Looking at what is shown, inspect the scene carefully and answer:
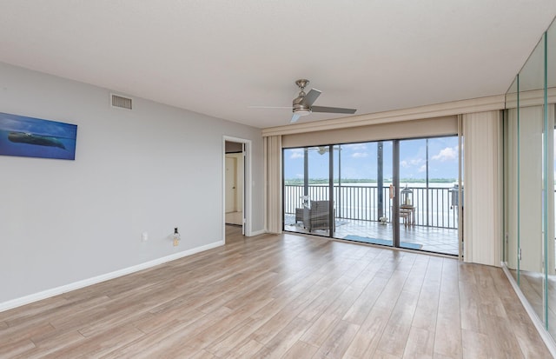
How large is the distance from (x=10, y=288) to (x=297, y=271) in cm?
311

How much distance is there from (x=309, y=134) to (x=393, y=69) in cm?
298

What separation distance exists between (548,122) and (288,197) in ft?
15.2

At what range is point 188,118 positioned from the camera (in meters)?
4.47

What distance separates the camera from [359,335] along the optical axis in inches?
85.2

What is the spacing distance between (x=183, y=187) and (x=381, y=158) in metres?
3.63

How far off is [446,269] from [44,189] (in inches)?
201

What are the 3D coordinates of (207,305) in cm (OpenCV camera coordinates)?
(-72, 129, 269)

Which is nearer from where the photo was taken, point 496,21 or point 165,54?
point 496,21

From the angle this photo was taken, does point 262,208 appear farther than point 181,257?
Yes

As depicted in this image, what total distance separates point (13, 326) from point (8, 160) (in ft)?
5.08

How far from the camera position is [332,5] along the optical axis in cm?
179

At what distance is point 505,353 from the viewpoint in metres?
1.94

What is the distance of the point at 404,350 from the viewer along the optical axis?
1.98 meters

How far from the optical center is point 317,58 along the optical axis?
2574mm

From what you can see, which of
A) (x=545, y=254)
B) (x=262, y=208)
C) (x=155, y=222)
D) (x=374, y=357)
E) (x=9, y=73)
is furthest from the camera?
(x=262, y=208)

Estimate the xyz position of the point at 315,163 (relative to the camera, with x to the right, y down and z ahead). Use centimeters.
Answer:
(84, -35, 584)

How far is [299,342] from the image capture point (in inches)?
82.3

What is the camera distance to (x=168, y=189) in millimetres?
4125

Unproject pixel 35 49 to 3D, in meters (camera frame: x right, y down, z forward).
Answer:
(-2.16, -1.16, 2.35)

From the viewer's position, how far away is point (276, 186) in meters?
6.11

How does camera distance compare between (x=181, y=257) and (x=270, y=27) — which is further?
(x=181, y=257)

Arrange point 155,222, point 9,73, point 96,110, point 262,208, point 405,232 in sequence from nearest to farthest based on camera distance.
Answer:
point 9,73
point 96,110
point 155,222
point 405,232
point 262,208
